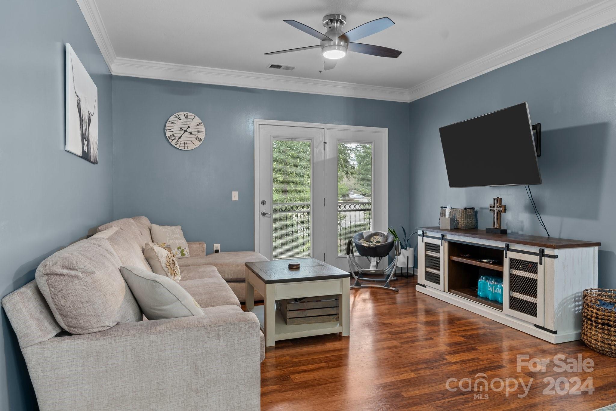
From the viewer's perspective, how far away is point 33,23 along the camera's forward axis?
1.79 metres

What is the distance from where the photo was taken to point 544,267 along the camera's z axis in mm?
3012

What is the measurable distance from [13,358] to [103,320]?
0.38 meters

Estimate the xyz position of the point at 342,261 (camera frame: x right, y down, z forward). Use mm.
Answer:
(464, 756, 5371)

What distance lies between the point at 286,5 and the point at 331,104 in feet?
7.30

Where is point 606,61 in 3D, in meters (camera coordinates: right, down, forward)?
(2.34, -1.13, 3.13)

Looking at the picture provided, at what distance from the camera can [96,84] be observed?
10.8 ft

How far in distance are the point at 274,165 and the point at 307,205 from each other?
678mm

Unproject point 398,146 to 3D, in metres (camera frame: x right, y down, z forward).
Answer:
(1.27, -0.83, 5.62)

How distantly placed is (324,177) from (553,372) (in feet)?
11.1

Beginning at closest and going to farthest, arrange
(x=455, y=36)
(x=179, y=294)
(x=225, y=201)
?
1. (x=179, y=294)
2. (x=455, y=36)
3. (x=225, y=201)

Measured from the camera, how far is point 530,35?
3.66 meters

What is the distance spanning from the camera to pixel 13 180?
1.52 m

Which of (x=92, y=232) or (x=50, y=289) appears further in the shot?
(x=92, y=232)

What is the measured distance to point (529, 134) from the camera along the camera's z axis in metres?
3.31

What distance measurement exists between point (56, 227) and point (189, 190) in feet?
8.38

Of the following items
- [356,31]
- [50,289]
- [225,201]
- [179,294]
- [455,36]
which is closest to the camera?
[50,289]

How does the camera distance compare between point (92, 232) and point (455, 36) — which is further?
point (455, 36)

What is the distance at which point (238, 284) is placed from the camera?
3.90 metres

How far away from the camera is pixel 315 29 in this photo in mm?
3525

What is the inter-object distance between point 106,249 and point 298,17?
2468 mm

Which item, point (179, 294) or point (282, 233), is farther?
point (282, 233)

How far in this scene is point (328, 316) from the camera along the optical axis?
306 cm
